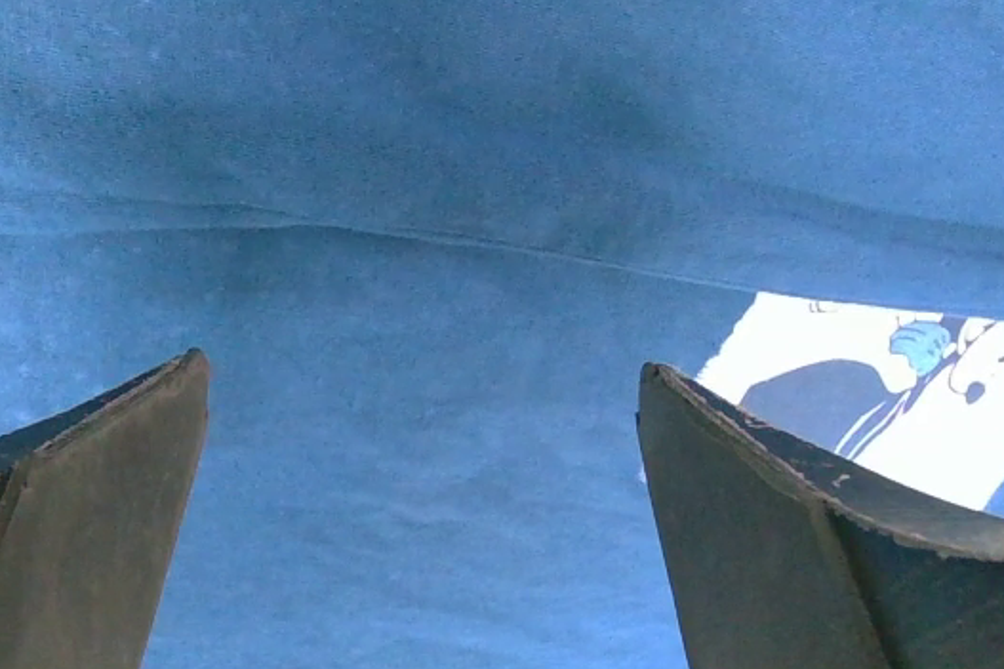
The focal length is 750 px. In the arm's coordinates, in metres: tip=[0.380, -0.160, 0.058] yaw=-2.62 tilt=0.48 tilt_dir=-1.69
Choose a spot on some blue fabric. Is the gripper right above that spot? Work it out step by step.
Blue fabric: at (397, 119)
Where the gripper would land: (376, 274)
Gap right in the image ≈ 0.006 m
Gap up in the image ≈ 0.040 m
Image right, in the arm's axes = (cos(yaw), sin(yaw)) = (cos(-2.62), sin(-2.62)) = (-0.867, -0.498)
Image up, in the arm's axes = (-sin(yaw), cos(yaw)) = (0.498, -0.867)
Move = gap right * image right + gap up * image up = 0.006 * (-0.867, -0.498) + 0.040 * (0.498, -0.867) = (0.015, -0.038) m
Goal = tip + move = (0.380, -0.160) + (0.015, -0.038) = (0.395, -0.198) m
Length of the move = sqrt(0.015^2 + (-0.038)^2) = 0.041 m
Lined up (within 0.02 m)? 0.041 >= 0.02, so no
